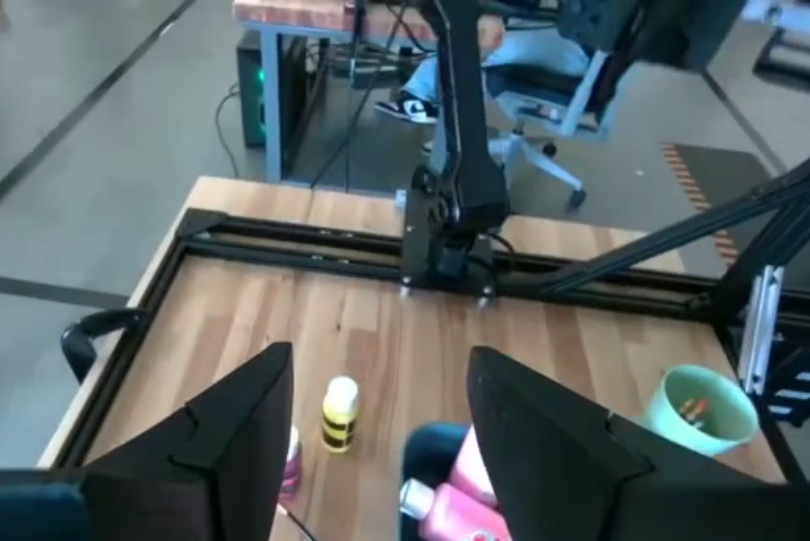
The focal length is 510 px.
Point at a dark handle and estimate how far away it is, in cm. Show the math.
Location: (112, 320)
Endpoints: (66, 360), (124, 309)
Size in the image = sqrt((124 - 66)^2 + (360 - 309)^2) = 77 px
True size ≈ 9.0 cm
Depth = focal length * true size / size in the image = 510 * 9.0 / 77 = 59.6 cm
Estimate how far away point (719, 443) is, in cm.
44.5
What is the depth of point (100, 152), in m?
2.330
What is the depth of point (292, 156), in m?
2.001
